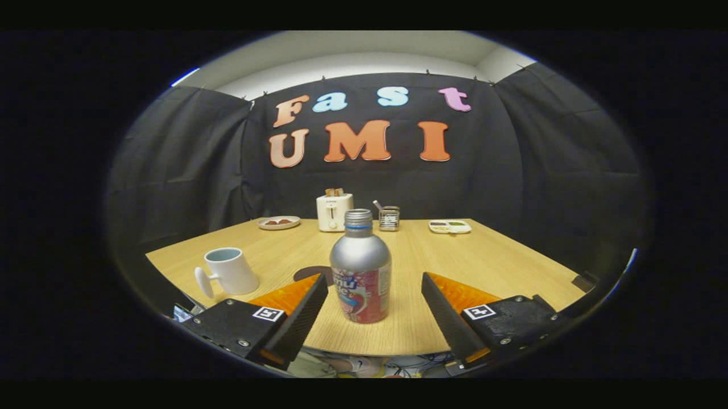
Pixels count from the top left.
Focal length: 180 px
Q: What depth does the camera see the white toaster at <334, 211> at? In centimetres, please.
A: 70.2 centimetres, roughly.
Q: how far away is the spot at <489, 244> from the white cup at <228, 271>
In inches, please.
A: Around 25.8 inches, point to point.
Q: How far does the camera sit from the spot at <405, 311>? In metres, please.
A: About 0.226 metres.
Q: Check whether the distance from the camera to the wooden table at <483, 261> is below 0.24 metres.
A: No
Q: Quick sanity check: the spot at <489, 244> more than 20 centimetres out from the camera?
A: Yes
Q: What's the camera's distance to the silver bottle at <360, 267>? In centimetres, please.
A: 18.0 centimetres, roughly.
